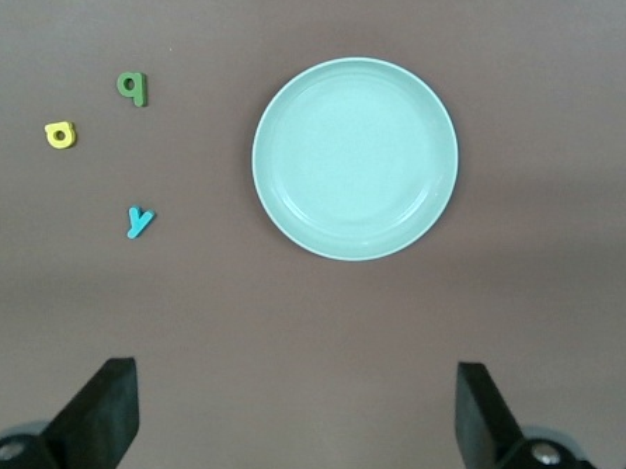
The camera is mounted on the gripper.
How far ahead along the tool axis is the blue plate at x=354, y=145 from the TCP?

387 mm

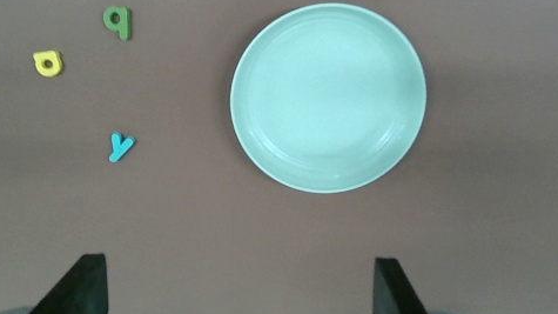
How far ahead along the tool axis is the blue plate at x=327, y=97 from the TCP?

323 mm

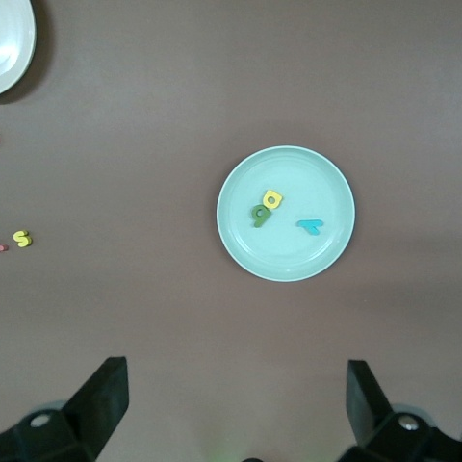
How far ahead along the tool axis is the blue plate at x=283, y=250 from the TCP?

409 mm

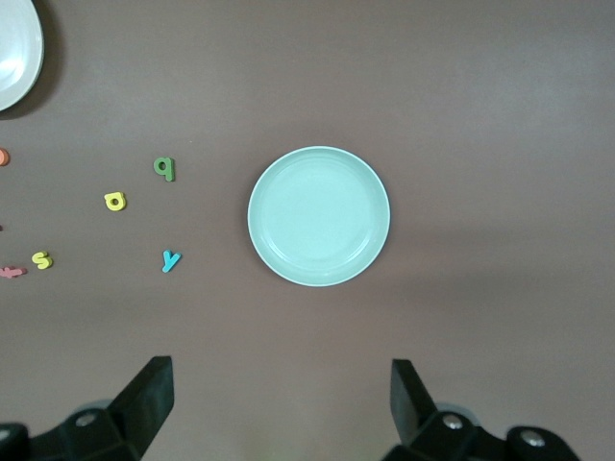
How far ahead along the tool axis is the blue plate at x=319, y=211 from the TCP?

383 mm

